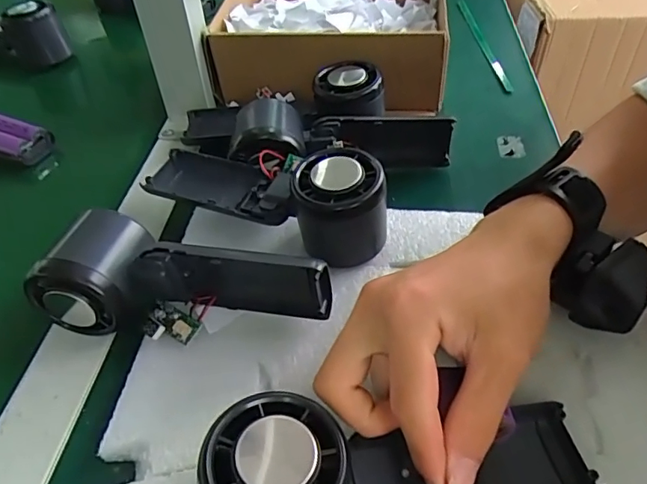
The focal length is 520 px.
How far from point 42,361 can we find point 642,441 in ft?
1.036

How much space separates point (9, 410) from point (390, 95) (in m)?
0.348

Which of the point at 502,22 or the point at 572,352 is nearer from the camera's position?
the point at 572,352

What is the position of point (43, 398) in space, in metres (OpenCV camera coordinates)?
(-0.151, 0.084, 0.283)

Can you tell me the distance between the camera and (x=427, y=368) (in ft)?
0.664

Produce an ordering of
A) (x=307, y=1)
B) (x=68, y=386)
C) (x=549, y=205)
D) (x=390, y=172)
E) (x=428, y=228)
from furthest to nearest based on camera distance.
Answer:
(x=307, y=1) → (x=390, y=172) → (x=428, y=228) → (x=68, y=386) → (x=549, y=205)

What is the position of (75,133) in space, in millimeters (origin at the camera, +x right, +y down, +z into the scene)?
(-309, -136, 650)

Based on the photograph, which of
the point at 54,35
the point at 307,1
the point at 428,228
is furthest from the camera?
the point at 54,35

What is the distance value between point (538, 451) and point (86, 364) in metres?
0.242

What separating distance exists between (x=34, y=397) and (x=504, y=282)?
0.250 metres

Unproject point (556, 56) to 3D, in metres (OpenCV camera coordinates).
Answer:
(0.352, -0.281, 0.768)

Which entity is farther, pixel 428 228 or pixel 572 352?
pixel 428 228

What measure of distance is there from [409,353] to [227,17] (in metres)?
0.378

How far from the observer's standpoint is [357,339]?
22.0cm

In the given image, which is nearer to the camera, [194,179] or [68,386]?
[68,386]

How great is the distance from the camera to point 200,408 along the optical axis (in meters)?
0.263

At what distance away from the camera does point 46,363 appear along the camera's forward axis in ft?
0.974

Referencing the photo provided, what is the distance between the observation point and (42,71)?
571 mm

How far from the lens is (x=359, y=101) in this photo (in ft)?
1.252

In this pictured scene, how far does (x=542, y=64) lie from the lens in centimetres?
77.3

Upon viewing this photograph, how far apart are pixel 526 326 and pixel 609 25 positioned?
73.2 centimetres

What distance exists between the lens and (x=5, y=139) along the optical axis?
43.0cm

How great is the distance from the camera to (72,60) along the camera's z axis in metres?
0.567
